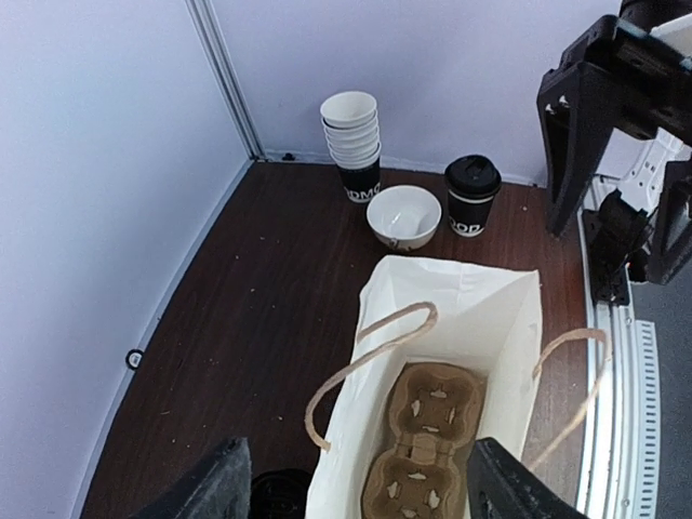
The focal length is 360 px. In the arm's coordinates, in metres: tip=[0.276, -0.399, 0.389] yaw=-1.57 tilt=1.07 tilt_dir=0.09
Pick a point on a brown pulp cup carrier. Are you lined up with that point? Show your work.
Brown pulp cup carrier: at (414, 480)
Going straight down, the gripper lands at: (408, 492)
Error right in the image ≈ 0.008 m
Error up in the image ≈ 0.015 m
Image right, in the arm's axes = (cos(yaw), sin(yaw)) = (cos(-1.57), sin(-1.57)) = (0.001, -1.000)
Image up, in the arm's axes = (-sin(yaw), cos(yaw)) = (1.000, 0.001)
Move = error right · image right + error up · image up = 0.008 · (0.001, -1.000) + 0.015 · (1.000, 0.001) = (0.015, -0.008) m
Goal = tip + move = (0.276, -0.399) + (0.015, -0.008) = (0.291, -0.407) m
Length of the move = √(0.015² + (-0.008)²) = 0.017 m
Lined up (within 0.02 m)? 0.017 < 0.02, so yes
